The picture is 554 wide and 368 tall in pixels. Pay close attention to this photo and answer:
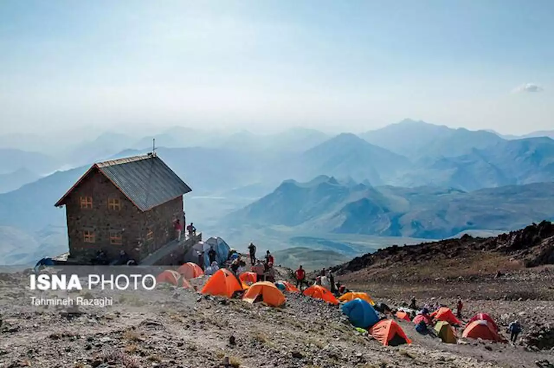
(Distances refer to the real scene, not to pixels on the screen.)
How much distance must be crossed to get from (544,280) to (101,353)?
101ft

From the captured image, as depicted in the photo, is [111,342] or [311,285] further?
[311,285]

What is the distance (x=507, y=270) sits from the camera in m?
34.6

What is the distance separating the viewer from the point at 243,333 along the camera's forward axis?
47.8 feet

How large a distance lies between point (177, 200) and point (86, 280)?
36.8ft

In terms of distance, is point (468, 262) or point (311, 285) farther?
point (468, 262)

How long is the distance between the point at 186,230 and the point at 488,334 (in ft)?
73.4

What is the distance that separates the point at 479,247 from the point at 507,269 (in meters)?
7.21

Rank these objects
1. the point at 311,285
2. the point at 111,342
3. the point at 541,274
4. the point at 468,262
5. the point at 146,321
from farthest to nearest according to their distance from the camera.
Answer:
1. the point at 468,262
2. the point at 541,274
3. the point at 311,285
4. the point at 146,321
5. the point at 111,342

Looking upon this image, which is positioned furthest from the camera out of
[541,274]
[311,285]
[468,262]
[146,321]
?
[468,262]

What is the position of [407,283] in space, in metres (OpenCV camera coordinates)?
(10.43, 8.00, 35.41)

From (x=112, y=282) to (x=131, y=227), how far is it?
5.31 metres

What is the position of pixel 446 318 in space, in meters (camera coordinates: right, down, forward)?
(9.16, 7.27, 23.80)

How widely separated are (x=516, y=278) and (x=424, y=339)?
15845 mm

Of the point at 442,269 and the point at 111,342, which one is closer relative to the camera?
the point at 111,342

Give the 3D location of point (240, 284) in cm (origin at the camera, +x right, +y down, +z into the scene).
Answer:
(-186, 516, 2272)

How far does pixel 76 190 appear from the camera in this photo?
1028 inches

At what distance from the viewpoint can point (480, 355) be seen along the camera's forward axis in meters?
18.8

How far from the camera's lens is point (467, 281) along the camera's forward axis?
33594 mm

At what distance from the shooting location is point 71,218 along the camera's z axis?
26.5 m

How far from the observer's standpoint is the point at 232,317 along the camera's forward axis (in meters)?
16.7

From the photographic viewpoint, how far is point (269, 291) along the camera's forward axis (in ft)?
66.7

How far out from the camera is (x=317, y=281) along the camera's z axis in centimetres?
2731
